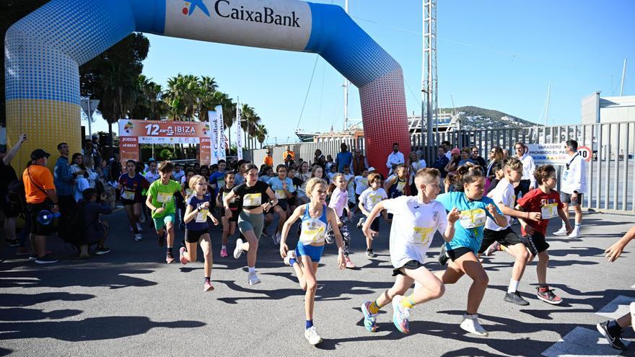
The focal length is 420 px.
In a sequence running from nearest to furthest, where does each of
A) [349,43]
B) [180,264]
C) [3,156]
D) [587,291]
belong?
[587,291] → [180,264] → [3,156] → [349,43]

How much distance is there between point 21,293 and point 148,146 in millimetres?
40394

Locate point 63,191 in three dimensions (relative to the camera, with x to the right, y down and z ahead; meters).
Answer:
(-5.38, 0.28, 8.88)

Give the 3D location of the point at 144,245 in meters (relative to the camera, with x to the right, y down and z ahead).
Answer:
(-3.67, 1.43, 8.90)

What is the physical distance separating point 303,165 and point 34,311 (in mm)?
7436

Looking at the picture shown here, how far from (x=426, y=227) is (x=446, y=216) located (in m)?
0.30

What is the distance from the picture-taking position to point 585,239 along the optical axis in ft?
27.6

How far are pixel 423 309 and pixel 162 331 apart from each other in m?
2.88

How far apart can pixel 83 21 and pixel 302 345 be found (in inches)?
413

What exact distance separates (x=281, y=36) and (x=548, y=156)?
887 cm

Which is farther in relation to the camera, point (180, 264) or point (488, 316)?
point (180, 264)

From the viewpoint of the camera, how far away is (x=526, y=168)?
9.95 metres

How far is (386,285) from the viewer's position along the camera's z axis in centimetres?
578

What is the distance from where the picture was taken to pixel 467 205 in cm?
441

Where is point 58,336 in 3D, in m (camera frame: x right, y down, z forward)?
(-2.66, 1.62, 4.30)

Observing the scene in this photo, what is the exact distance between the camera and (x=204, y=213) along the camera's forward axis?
20.0 ft

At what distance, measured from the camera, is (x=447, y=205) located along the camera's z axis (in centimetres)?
449

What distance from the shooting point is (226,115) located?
50500mm

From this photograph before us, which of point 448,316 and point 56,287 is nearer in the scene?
point 448,316

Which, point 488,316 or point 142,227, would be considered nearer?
point 488,316

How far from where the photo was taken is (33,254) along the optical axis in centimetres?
751

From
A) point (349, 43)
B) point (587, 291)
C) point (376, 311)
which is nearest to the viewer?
point (376, 311)

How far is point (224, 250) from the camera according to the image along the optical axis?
7.87 meters
